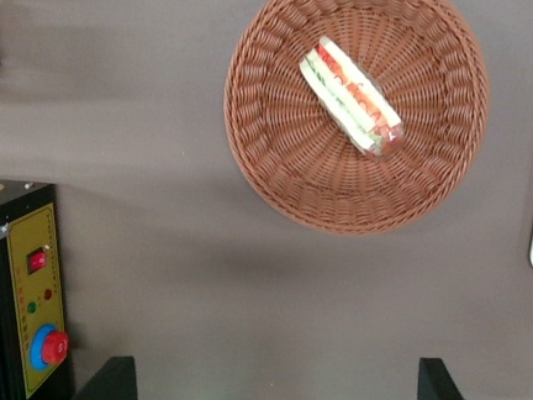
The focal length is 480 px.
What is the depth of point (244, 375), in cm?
69.9
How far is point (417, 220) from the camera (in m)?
0.623
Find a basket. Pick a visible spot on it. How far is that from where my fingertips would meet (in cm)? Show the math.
Where the fingertips would meet: pixel (281, 364), depth: about 16.3 cm
Basket: pixel (276, 161), depth: about 59.0 cm
Forward = object depth - fingertip depth = 59.0 - 16.3 = 42.7 cm
Right of the fingertips: about -3.7 cm
Down from the fingertips: about -11.4 cm
Distance = sqrt(forward^2 + right^2 + down^2) = sqrt(42.7^2 + (-3.7)^2 + (-11.4)^2) = 44.4 cm
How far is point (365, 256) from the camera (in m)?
0.640
